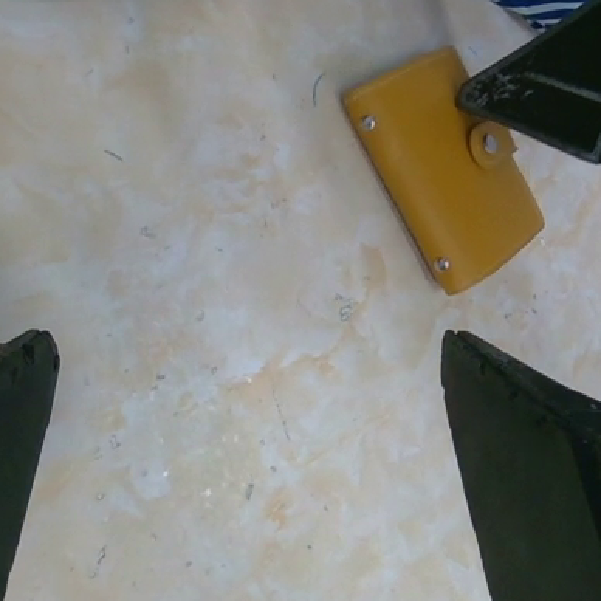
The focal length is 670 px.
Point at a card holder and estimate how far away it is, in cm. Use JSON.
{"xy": [440, 169], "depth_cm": 30.7}
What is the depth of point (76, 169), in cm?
24.5
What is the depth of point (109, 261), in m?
0.247
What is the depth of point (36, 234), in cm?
23.5
